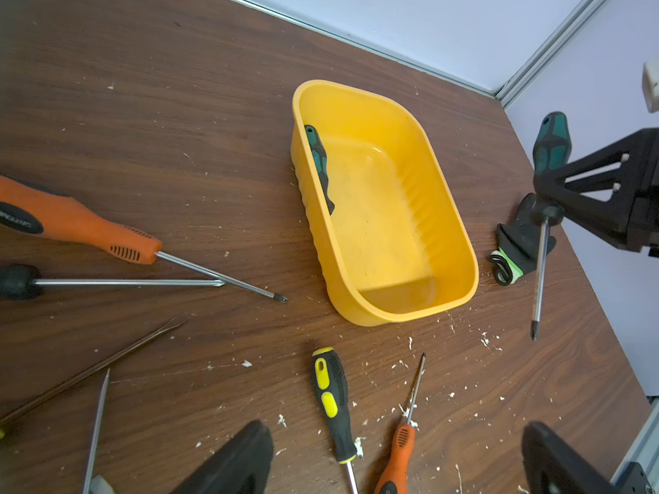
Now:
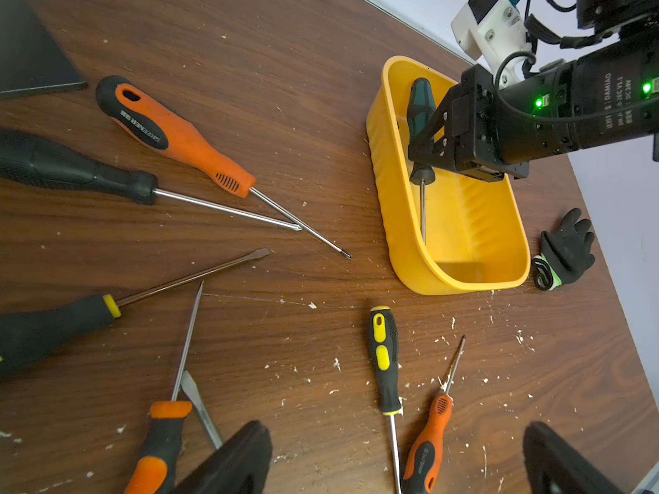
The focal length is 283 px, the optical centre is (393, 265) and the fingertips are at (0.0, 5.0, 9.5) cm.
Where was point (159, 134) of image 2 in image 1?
[29, 219]
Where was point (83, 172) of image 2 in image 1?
out of view
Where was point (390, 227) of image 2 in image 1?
[322, 263]
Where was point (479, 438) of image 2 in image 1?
[450, 458]
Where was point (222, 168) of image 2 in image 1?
[115, 240]
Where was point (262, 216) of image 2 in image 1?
[175, 280]
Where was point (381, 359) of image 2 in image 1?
[328, 407]
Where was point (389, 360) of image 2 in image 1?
[336, 406]
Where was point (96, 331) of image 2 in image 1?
out of view
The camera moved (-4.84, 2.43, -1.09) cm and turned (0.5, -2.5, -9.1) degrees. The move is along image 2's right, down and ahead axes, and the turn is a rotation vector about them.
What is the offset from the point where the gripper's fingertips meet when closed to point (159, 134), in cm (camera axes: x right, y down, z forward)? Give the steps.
In image 1: (29, 219)
Lens distortion: small
Without the rotation = (29, 219) rotated by (-0.5, 2.5, 9.1) degrees = (72, 171)
Disparity in x = 72 - 159 = -87 px
Pixels from centre = 72 - 393 = -321 px
Depth = (focal length * move right - pixels from centre * move ahead) / disparity = (283 * (-4.84) - (-321) * (-1.09)) / (-87) = (-1369.72 - 349.89) / (-87) = -1719.61 / (-87) = 19.8 cm
Right of the camera: about -16.3 cm
Down from the camera: about -8.6 cm
Offset = (right, down, depth) - fingertips = (-16.3, -8.6, 19.8) - (0.0, 5.0, 9.5) = (-16.3, -13.6, 10.3) cm
Would the fingertips close on that exact spot? no
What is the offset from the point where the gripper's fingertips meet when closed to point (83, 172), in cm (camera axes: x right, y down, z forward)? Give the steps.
In image 1: out of view, so can't triangulate
Depth by eye: about 16.9 cm
Right of the camera: about -18.5 cm
Down from the camera: about -5.3 cm
Offset = (right, down, depth) - fingertips = (-18.5, -5.3, 16.9) - (0.0, 5.0, 9.5) = (-18.5, -10.3, 7.4) cm
Would the fingertips close on that exact spot? no
